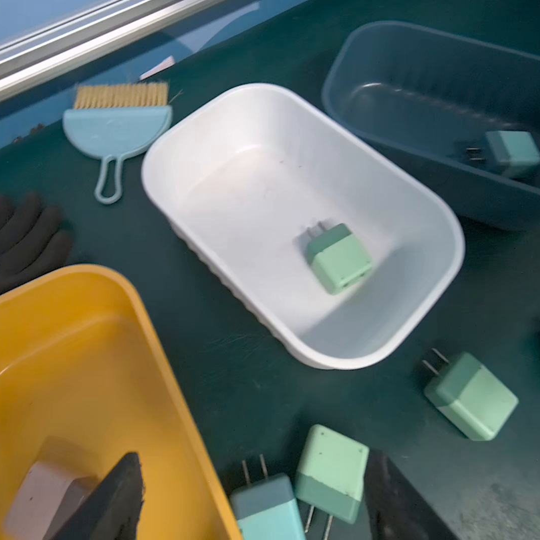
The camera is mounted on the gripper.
In the wrist-mounted camera's picture, how far above or below the tool's aim does the white storage box @ (257, 169) appear, in mm? Answer in JSON. Count up as positive.
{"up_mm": 8}

What is the depth gap between the gripper fingertips and the black glove @ (12, 247), along the approach direction only, in mm? Answer in JSON.
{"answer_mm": 205}

Q: fingertip offset to the blue storage box @ (422, 87) in gripper frame, in mm? Answer in JSON. Positive means right and up and forward.
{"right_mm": 191, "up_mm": 76, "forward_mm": 359}

The gripper must shift which way to line up with the black glove @ (12, 247), left or right? Answer in JSON.
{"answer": "left"}

